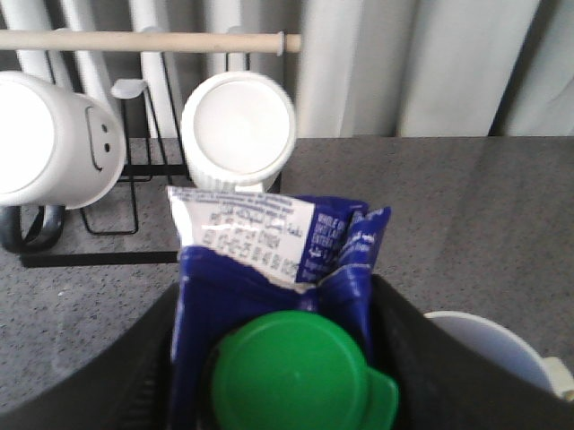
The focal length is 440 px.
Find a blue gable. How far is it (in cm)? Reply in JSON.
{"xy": [270, 270], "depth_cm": 9.8}
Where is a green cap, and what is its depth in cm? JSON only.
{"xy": [291, 371], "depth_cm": 8.1}
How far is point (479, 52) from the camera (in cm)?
48.1
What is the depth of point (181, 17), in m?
0.459
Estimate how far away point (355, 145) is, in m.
0.541
